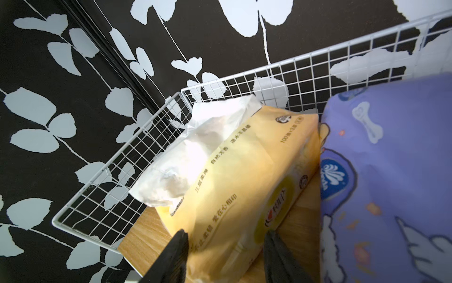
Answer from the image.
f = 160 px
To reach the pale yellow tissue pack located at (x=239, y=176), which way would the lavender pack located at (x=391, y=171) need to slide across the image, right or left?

left

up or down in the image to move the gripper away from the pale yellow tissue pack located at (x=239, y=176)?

down

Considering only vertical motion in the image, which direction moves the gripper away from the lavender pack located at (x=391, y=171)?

down

